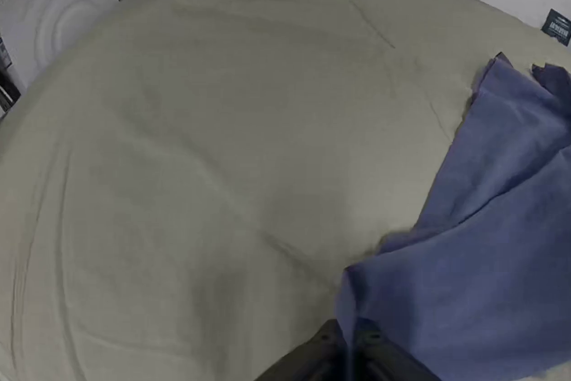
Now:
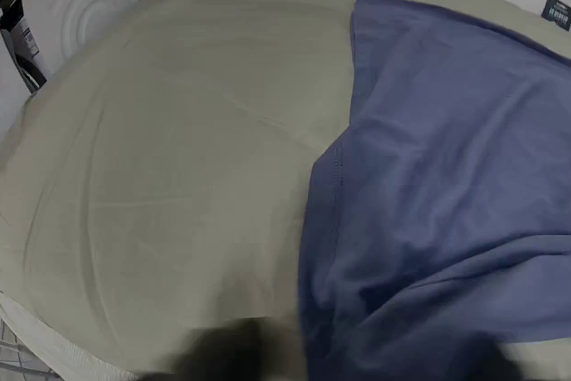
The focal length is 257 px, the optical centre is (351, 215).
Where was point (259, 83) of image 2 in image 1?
[246, 139]
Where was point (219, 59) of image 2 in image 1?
[192, 88]
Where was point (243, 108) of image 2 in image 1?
[226, 184]
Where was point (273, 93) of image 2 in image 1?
[266, 160]
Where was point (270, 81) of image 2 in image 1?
[261, 137]
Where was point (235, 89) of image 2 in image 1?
[213, 147]
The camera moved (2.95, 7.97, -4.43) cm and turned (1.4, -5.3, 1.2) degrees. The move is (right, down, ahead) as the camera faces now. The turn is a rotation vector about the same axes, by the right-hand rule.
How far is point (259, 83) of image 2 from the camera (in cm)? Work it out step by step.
Match in image 1: (246, 139)
Lens distortion: too large to triangulate
Depth by eye: about 21.8 cm
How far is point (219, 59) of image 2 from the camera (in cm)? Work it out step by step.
Match in image 1: (192, 88)
Lens distortion: too large to triangulate
Depth by eye: about 24.7 cm
